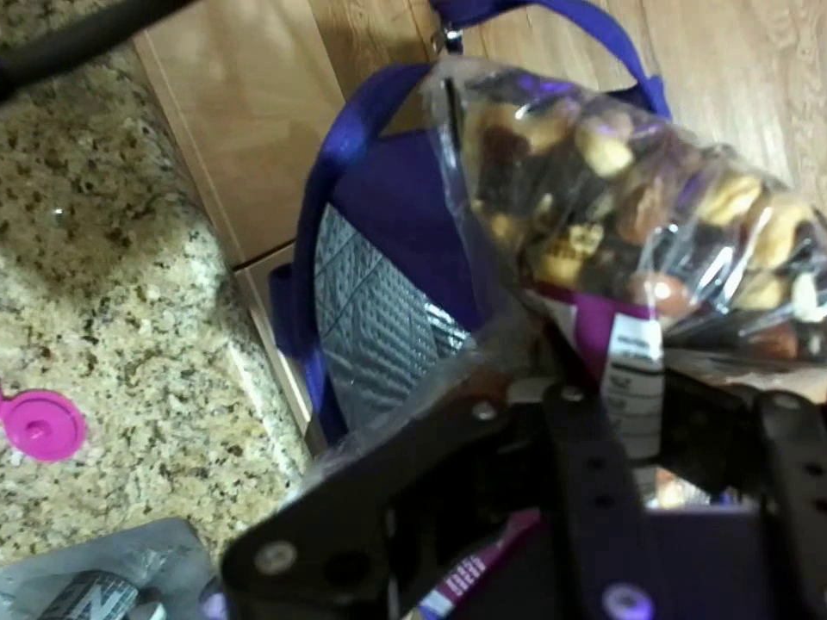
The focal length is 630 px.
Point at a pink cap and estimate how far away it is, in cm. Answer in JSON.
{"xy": [40, 416], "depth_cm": 44.5}
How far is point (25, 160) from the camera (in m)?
0.397
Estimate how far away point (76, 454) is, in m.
0.453
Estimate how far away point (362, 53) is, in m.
1.214
